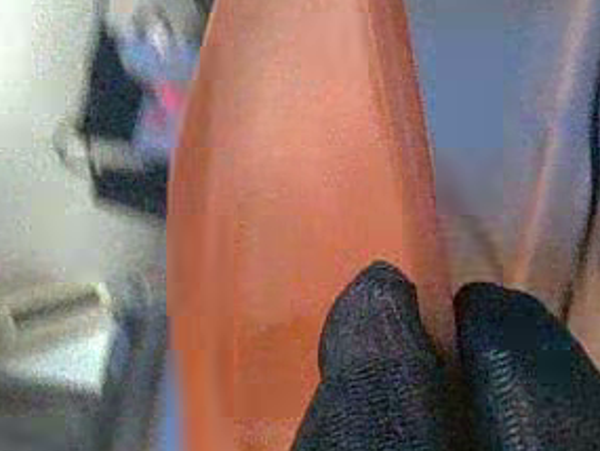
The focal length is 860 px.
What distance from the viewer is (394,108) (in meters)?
0.094

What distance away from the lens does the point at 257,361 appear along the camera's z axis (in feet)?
0.716

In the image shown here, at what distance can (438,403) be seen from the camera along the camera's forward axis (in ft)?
0.233

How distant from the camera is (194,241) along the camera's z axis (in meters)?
0.273

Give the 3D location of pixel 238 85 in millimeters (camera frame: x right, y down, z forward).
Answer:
(-15, -35, 218)

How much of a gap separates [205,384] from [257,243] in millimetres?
68

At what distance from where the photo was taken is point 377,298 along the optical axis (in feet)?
0.284

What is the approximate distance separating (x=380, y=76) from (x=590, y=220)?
1.401ft

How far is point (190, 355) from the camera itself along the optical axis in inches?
11.01

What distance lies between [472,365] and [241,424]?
16.4 cm

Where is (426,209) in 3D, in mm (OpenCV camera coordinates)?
(14, -2, 93)

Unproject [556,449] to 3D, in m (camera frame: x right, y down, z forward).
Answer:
(0.020, 0.017, 0.064)

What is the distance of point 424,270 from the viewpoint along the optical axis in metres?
0.091

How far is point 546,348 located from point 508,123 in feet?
1.482

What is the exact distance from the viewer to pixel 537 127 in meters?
0.508

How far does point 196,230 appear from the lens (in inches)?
10.65
